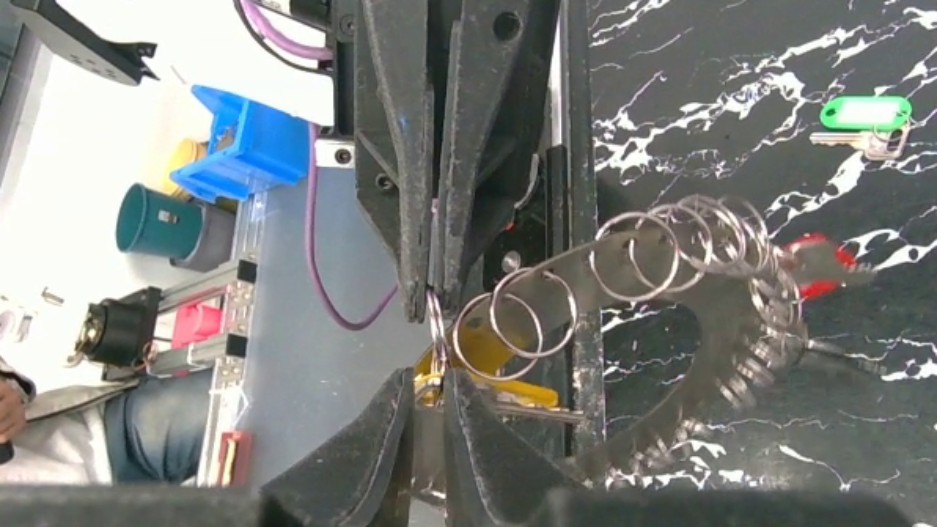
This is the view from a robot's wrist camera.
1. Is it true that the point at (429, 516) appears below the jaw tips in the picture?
yes
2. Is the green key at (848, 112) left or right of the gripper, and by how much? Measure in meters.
0.265 to the right
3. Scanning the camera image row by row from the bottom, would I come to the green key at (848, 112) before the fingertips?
no
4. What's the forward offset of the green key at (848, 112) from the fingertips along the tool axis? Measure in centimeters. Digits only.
26.2
